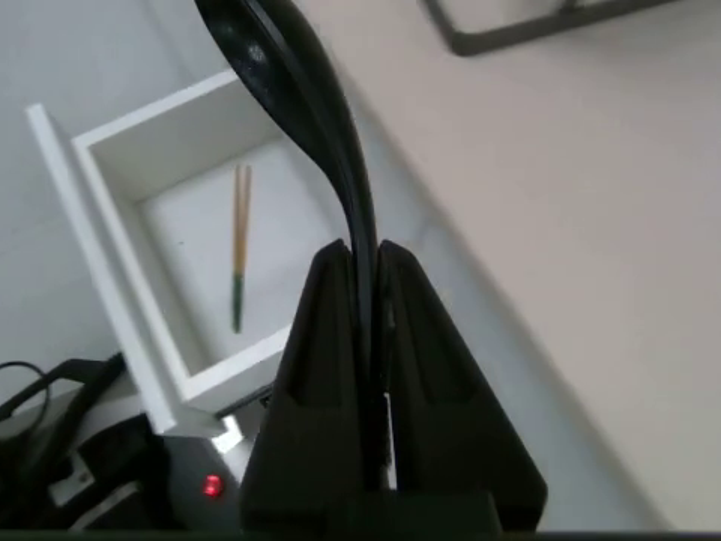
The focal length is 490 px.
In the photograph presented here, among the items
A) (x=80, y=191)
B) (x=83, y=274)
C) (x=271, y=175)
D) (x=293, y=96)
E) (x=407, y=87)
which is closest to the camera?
(x=293, y=96)

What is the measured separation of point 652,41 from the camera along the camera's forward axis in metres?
0.229

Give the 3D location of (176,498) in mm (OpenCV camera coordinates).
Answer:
(-255, 314, 660)

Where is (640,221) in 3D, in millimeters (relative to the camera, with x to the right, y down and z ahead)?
(108, -19, 196)

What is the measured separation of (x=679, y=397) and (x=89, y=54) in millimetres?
1374

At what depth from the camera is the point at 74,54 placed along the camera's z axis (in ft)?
3.792

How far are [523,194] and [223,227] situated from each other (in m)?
0.498

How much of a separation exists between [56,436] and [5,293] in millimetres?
491

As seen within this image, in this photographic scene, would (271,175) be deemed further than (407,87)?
Yes

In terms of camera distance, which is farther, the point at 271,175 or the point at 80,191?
the point at 271,175

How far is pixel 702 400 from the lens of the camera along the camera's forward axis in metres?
0.174

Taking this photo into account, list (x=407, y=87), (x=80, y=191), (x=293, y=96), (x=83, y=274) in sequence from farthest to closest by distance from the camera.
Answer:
(x=83, y=274) → (x=80, y=191) → (x=407, y=87) → (x=293, y=96)

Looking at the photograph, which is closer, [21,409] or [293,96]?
[293,96]

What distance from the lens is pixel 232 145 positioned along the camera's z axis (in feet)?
2.114

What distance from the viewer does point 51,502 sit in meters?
0.666

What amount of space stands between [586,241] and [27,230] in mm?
1161

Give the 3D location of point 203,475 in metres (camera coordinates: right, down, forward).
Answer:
(-0.217, 0.282, 0.661)

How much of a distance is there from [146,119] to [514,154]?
1.514 feet

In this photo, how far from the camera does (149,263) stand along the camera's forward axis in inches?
20.80

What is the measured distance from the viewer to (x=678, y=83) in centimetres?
22.1

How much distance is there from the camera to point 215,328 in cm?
59.4

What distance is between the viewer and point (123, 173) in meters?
0.584

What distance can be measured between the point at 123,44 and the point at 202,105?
31.83 inches
